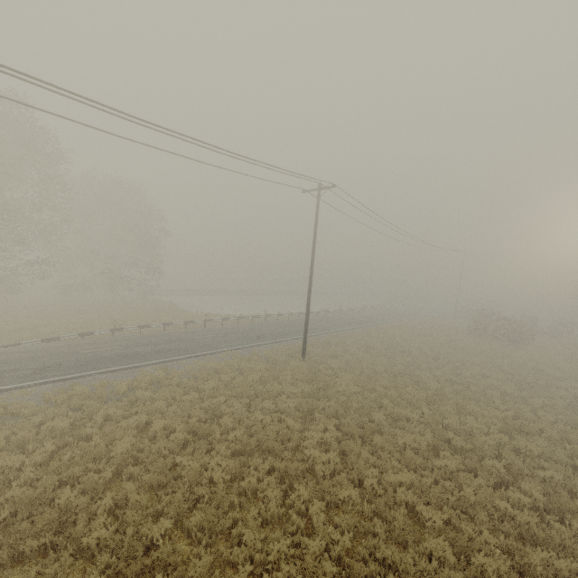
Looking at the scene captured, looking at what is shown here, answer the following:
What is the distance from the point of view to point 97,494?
23.4 feet

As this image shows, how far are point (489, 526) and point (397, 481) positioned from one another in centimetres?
231

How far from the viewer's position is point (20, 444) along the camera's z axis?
907 cm

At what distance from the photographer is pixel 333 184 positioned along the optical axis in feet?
60.8

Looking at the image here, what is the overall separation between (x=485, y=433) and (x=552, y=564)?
6290mm

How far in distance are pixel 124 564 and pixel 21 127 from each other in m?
31.8

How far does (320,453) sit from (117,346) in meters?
16.0

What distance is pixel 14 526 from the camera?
5945 mm

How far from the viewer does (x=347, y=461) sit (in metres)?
9.53

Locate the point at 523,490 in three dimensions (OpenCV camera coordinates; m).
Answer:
(7.20, 6.20, 8.88)

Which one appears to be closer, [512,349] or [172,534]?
[172,534]

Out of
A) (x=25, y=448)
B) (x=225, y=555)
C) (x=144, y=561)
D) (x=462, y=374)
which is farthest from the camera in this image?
(x=462, y=374)

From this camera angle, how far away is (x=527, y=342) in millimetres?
33438

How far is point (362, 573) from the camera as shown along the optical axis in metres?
6.02

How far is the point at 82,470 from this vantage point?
8.12 meters

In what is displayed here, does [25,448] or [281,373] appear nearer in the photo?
[25,448]

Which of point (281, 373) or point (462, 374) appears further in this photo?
point (462, 374)

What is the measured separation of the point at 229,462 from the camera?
8.74 meters

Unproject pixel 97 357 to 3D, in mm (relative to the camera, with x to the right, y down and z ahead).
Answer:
(-11329, 4044, 17141)

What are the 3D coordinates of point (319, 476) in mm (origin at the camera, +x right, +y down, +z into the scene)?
(921, 5704, 8797)

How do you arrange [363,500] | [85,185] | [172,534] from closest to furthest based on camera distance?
[172,534] → [363,500] → [85,185]
